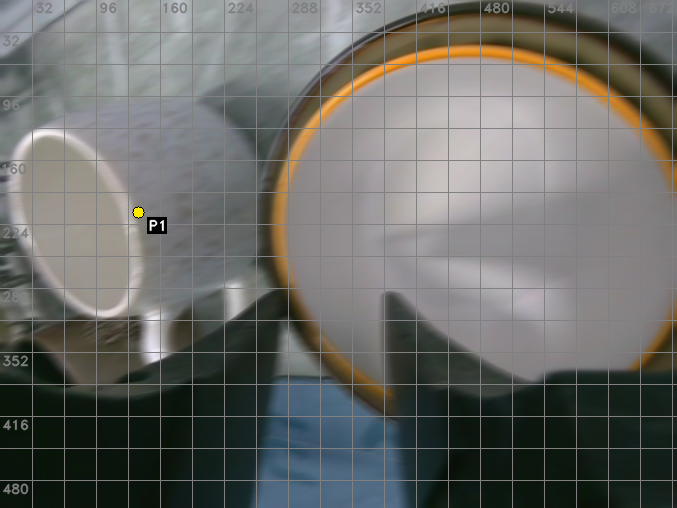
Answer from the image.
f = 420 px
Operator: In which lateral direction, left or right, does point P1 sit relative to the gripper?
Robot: Left
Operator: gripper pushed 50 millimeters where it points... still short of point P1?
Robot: No
